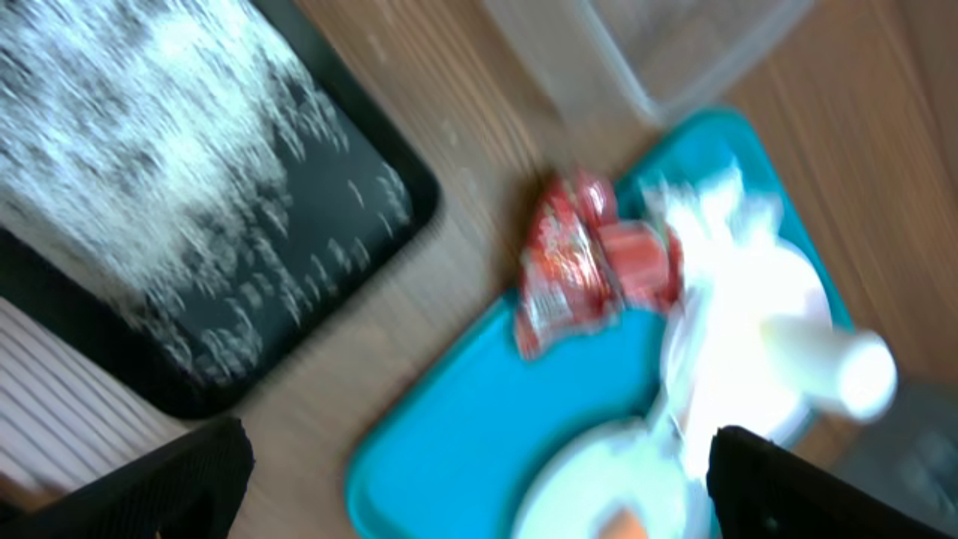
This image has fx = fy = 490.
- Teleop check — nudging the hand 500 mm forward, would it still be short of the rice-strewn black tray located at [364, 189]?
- no
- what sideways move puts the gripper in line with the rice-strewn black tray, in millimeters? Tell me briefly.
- 70 mm to the left, approximately.
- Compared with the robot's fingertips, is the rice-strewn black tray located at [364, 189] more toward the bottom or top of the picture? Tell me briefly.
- The rice-strewn black tray located at [364, 189] is closer to the top edge than the robot's fingertips.
